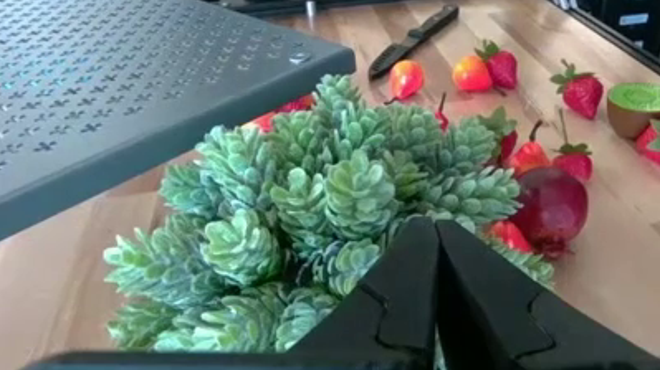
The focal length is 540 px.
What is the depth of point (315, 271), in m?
0.17
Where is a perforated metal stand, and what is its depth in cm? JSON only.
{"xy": [48, 75], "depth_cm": 24.5}
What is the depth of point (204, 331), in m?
0.15
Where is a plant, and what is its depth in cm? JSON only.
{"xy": [295, 199], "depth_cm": 16.7}
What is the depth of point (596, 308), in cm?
30.2
